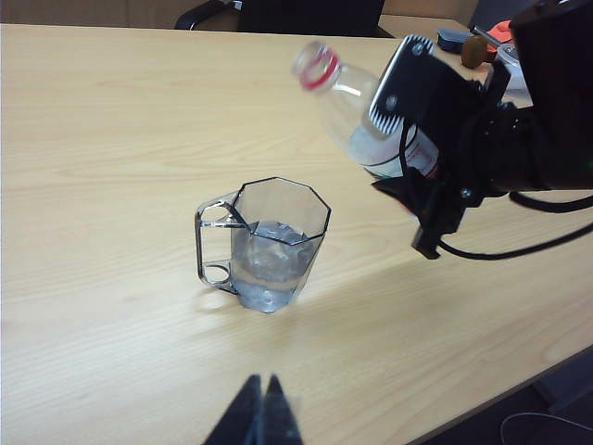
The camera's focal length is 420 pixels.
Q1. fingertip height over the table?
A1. 9.1 inches

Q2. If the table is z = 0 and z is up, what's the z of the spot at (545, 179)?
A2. 7.7 inches

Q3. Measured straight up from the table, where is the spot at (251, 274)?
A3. 2.1 inches

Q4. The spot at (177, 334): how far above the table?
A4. 0.0 inches

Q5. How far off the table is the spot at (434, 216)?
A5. 5.3 inches

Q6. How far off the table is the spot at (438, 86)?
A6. 8.4 inches

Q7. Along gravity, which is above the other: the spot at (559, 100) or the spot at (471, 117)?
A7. the spot at (559, 100)

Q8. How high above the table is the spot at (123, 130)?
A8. 0.0 inches

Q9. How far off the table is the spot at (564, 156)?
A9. 8.5 inches

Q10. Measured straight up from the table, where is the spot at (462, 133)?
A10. 7.5 inches

